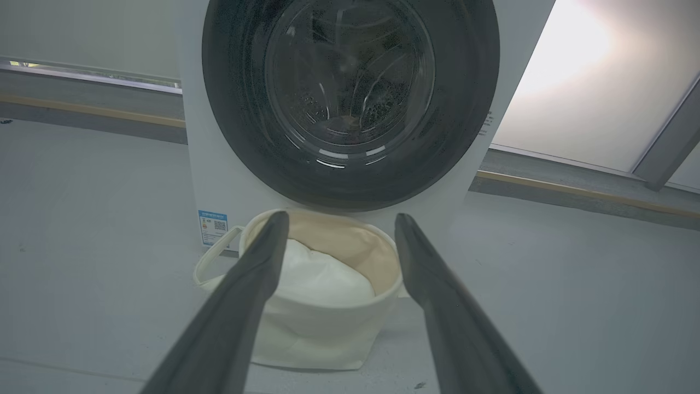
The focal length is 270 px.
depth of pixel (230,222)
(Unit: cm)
66 cm.

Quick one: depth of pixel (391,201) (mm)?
562 mm.

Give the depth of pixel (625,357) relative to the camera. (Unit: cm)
63 cm.

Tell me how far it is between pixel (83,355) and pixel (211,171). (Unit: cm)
42 cm.

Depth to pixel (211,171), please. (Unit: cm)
59 cm.

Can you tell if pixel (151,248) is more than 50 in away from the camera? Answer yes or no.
No.

